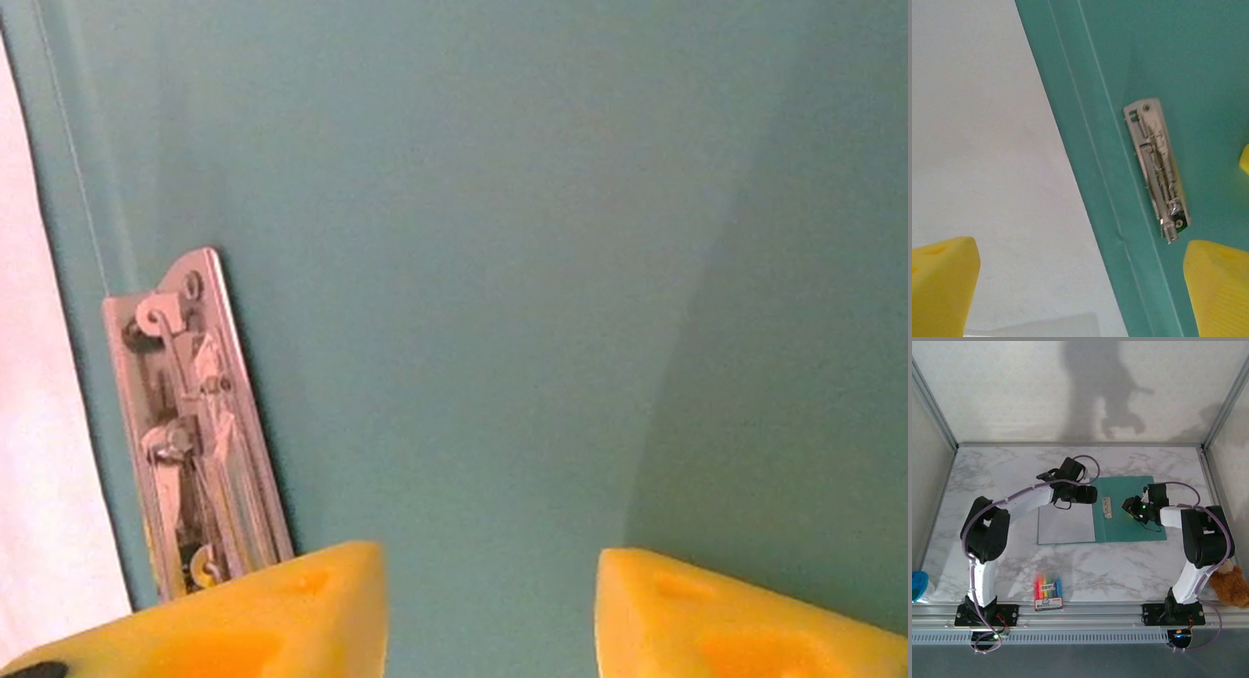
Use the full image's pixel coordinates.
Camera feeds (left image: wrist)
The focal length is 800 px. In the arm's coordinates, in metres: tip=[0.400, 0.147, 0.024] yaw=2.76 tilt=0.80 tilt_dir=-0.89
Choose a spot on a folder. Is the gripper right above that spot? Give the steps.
Folder: pixel (551, 91)
Going straight down, the gripper lands at: (548, 559)
Gap right in the picture ≈ 0.001 m
Gap up in the picture ≈ 0.057 m
Picture right, in the arm's axes = (cos(yaw), sin(yaw)) = (cos(2.76), sin(2.76)) = (-0.928, 0.372)
Picture up, in the arm's axes = (-sin(yaw), cos(yaw)) = (-0.372, -0.928)
Move = gap right · picture right + gap up · picture up = 0.001 · (-0.928, 0.372) + 0.057 · (-0.372, -0.928) = (-0.022, -0.053) m
Goal = tip + move = (0.400, 0.147) + (-0.022, -0.053) = (0.378, 0.094) m
Distance to move = √((-0.022)² + (-0.053)²) = 0.057 m
Lined up (within 0.02 m)? 0.057 ≥ 0.02, so no
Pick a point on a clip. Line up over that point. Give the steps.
Clip: pixel (197, 434)
Going straight down, the gripper lands at: (548, 559)
Gap right in the picture ≈ -0.082 m
Gap up in the picture ≈ 0.002 m
Picture right, in the arm's axes = (cos(yaw), sin(yaw)) = (cos(2.76), sin(2.76)) = (-0.928, 0.372)
Picture up, in the arm's axes = (-sin(yaw), cos(yaw)) = (-0.372, -0.928)
Move = gap right · picture right + gap up · picture up = -0.082 · (-0.928, 0.372) + 0.002 · (-0.372, -0.928) = (0.075, -0.032) m
Goal = tip + move = (0.400, 0.147) + (0.075, -0.032) = (0.475, 0.115) m
Distance to move = √(0.075² + (-0.032)²) = 0.082 m
Lined up before moving (within 0.02 m)? 0.082 ≥ 0.02, so no
